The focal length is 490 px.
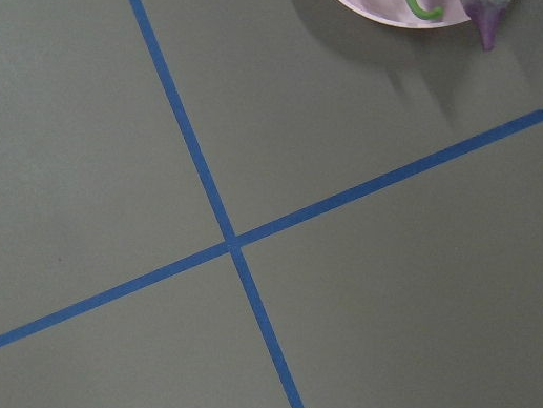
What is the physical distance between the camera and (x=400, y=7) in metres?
0.40

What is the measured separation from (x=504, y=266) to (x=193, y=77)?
30.0cm

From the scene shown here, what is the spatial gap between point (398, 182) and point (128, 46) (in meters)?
0.26

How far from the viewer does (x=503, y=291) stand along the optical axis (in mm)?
380

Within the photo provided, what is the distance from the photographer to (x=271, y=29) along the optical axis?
42.0cm

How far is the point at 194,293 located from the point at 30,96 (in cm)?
23.6

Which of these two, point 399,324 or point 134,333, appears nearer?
point 399,324

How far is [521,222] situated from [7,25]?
48.2cm

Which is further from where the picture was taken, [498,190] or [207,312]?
[207,312]

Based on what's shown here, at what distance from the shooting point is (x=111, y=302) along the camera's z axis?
427 mm

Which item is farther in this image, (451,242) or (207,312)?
(207,312)

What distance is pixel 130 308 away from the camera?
424 mm

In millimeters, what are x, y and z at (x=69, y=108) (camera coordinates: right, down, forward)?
(-182, -86, 443)

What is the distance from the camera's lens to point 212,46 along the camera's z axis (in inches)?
16.80

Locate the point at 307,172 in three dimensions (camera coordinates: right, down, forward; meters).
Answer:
(0.030, -0.026, 0.408)

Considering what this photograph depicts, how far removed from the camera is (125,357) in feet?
1.39

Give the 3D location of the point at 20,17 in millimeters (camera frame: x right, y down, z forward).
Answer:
(-232, -172, 456)

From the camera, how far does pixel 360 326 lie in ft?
1.29

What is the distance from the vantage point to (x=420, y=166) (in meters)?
0.40

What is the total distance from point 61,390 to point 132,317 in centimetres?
9.6

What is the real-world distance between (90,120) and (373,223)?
26.4 cm
